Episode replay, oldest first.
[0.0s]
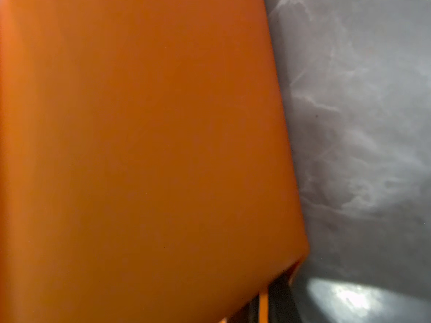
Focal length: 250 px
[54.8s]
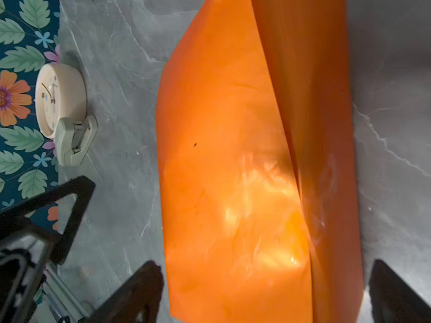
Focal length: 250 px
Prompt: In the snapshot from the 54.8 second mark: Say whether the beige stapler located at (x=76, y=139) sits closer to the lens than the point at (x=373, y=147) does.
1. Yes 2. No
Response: 2.

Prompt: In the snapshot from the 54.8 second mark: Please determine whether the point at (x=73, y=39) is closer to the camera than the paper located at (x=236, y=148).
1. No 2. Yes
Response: 1.

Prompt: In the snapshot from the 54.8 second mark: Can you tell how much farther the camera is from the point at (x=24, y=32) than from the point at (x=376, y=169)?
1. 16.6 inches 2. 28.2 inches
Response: 1.

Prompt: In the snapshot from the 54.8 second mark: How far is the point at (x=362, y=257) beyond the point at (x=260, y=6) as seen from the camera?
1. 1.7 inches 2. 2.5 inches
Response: 2.

